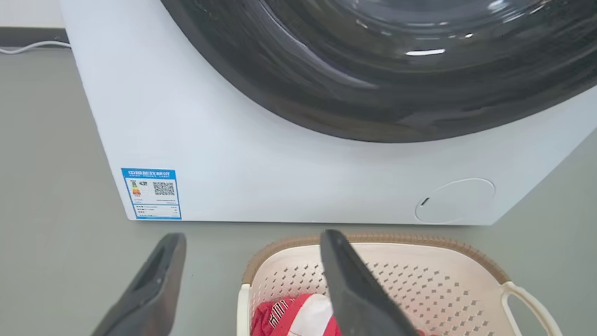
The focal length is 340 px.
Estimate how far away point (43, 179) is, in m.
0.543
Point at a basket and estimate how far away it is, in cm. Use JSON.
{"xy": [439, 285], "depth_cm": 39.2}
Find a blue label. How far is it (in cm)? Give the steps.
Location: (150, 193)
Endpoints: (128, 194), (178, 194)
Apparent size = 178 - 128 = 50 px
Real size: about 6.6 cm
Depth = focal length * real size / apparent size = 340 * 6.6 / 50 = 44.9 cm
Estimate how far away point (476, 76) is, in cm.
29.2
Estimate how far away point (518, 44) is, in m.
0.277
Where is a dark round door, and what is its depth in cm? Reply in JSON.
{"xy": [404, 34], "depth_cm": 28.1}
